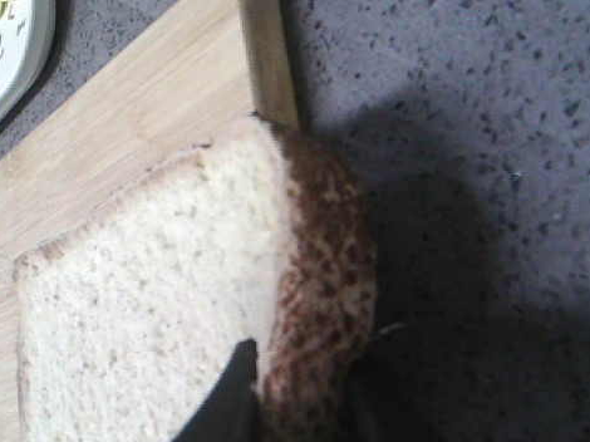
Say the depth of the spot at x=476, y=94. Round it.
0.13 m

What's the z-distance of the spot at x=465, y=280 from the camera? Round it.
0.13 m

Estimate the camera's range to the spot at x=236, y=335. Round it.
0.12 m

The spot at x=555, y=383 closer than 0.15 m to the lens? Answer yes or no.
yes

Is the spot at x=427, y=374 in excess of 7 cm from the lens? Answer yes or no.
yes

